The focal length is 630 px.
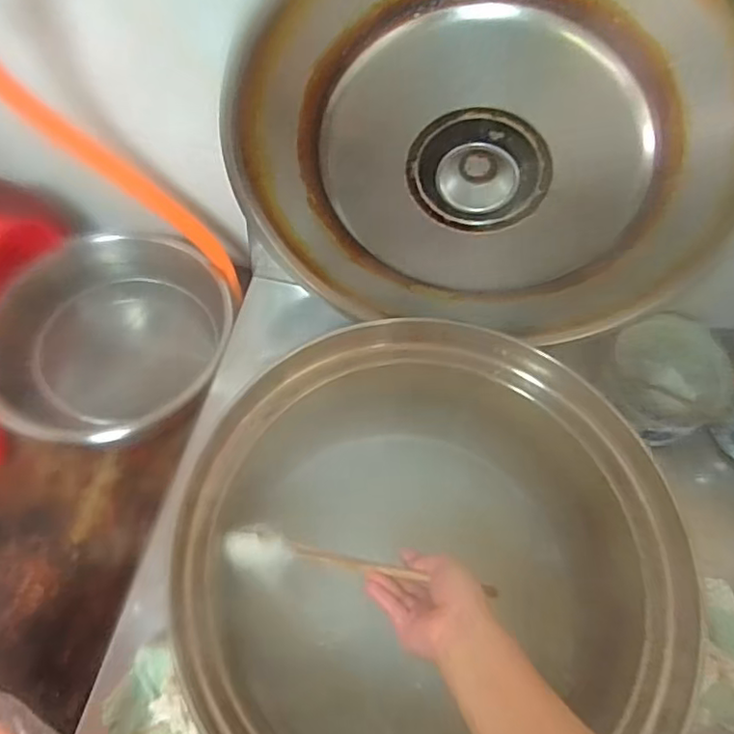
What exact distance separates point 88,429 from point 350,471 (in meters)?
0.325

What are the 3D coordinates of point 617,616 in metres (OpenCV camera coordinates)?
(0.272, 0.268, 0.718)

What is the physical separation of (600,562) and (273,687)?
397mm

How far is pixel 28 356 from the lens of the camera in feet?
2.432

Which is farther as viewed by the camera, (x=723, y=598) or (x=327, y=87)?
(x=723, y=598)

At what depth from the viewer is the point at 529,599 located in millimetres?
769

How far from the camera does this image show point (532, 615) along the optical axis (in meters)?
0.765

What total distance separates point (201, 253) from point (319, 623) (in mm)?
462

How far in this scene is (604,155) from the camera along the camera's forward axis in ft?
1.707

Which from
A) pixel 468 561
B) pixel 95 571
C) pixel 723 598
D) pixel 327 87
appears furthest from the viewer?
pixel 468 561

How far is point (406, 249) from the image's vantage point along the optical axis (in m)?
0.629

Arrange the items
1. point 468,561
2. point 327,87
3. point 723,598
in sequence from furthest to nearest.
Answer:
1. point 468,561
2. point 723,598
3. point 327,87

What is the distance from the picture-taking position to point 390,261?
0.641m

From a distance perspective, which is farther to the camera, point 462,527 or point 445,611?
point 462,527

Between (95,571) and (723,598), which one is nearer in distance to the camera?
(723,598)

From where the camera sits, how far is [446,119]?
0.525 m

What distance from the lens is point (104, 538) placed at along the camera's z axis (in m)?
0.740

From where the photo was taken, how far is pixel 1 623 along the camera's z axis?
68.4 cm

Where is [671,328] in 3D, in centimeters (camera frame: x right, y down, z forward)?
(33.5, -4.5, 69.9)

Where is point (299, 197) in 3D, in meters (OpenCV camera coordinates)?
(-0.067, -0.169, 0.610)

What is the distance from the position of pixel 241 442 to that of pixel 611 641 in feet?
1.506

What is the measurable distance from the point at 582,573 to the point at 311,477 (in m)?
0.338

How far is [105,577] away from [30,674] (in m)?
0.108
